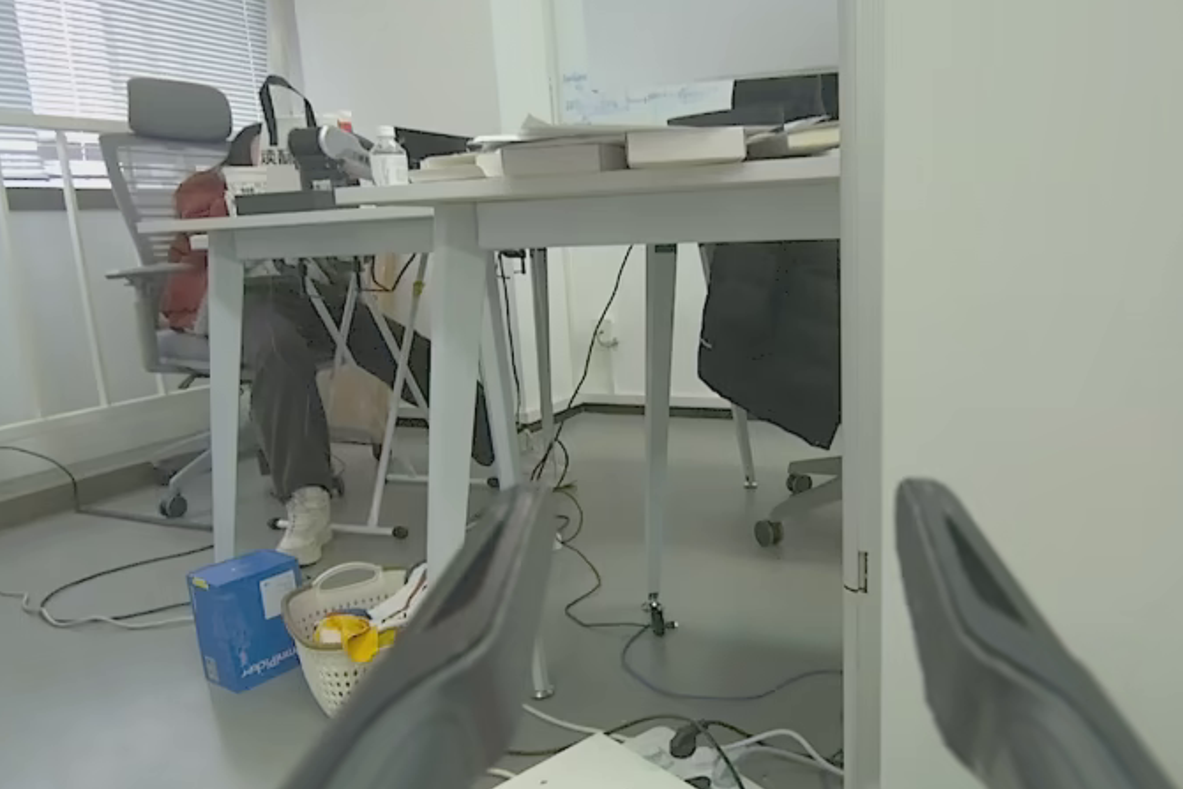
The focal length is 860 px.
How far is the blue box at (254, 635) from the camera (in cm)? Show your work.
Actual size ≈ 19.3 cm
Endpoints: (237, 557), (264, 679)
Size in pixels = √((264 − 237)² + (679 − 557)²) = 125 px
Distance = focal length × actual size / size in pixels = 860 × 19.3 / 125 = 132.8 cm
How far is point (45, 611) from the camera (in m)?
1.60
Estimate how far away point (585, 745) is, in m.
0.85
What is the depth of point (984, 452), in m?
0.56
